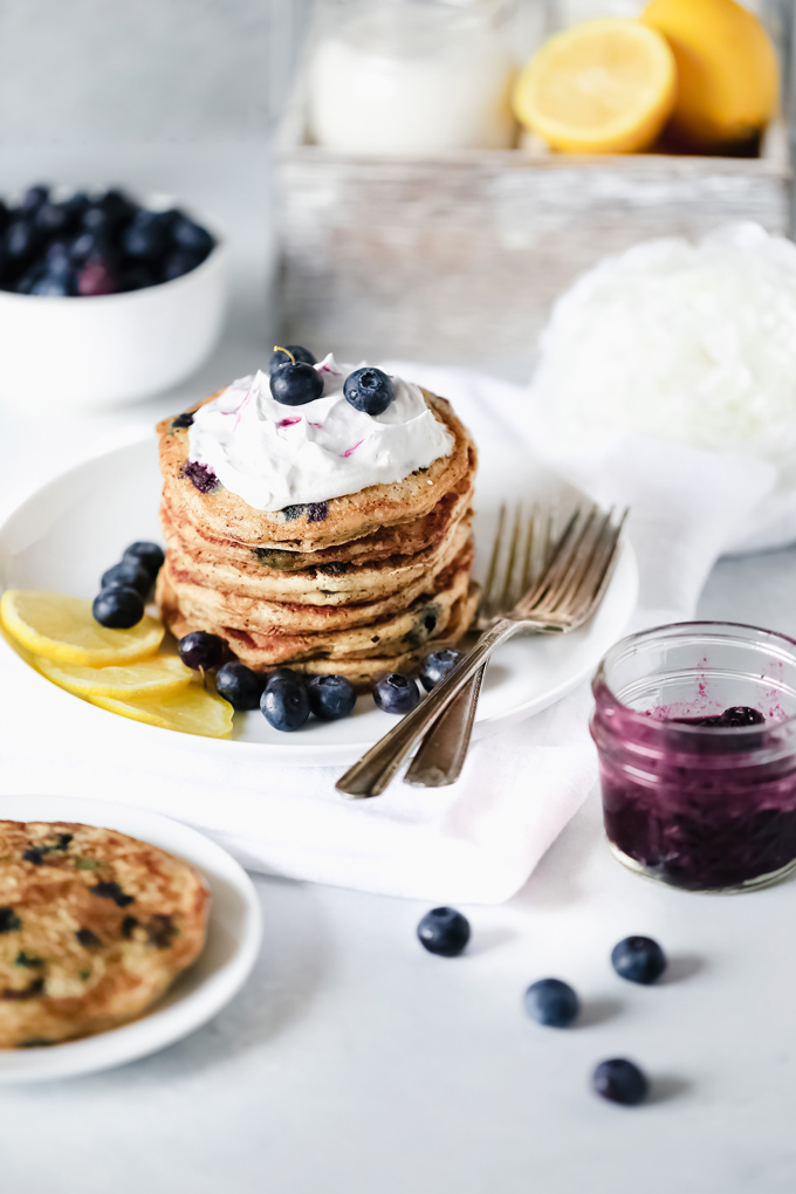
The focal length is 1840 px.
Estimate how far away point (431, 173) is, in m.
0.809
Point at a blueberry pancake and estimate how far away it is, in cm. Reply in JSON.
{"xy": [318, 523], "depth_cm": 58.5}
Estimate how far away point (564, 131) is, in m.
0.804
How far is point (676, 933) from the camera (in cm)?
52.9
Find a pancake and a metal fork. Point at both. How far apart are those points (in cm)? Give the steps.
Pancake: at (315, 515), depth ≈ 58.6 cm
Metal fork: at (532, 613), depth ≈ 63.2 cm
Difference in the image plane ≈ 7.9 cm
Depth difference = 63.2 − 58.6 = 4.6 cm
Distance = √(difference in the image plane² + depth difference²) = √(7.9² + 4.6²) = 9.1 cm
